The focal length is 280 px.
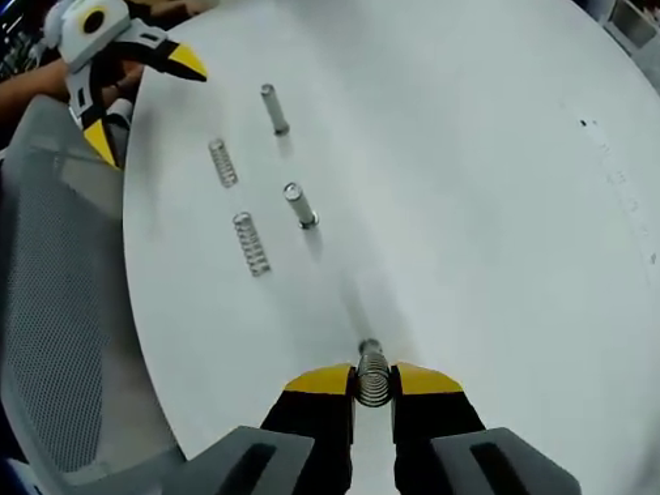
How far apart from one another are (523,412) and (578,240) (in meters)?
0.18

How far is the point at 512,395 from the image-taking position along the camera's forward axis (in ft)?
0.56

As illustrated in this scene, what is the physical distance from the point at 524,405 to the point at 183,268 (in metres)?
0.33

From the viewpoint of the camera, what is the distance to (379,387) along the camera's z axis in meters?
0.11

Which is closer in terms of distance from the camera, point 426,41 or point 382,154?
point 382,154

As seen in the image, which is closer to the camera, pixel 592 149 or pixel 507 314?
pixel 507 314

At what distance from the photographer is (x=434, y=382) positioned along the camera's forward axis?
85mm

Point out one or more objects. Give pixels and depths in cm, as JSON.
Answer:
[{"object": "spring", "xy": [373, 378], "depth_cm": 11.0}]

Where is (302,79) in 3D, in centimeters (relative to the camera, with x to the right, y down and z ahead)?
(-3.5, -18.6, 26.6)

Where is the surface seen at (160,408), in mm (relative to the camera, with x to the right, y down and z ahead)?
(-183, 164, 212)

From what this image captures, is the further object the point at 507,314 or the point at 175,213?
the point at 175,213

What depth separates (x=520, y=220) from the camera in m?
0.21

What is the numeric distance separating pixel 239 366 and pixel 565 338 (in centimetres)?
28.8

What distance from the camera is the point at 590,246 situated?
191mm

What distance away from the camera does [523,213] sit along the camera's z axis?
0.21 m

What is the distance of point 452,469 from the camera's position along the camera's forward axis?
0.130 feet

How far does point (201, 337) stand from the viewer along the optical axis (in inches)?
8.25

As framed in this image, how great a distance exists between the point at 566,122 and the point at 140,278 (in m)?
0.52
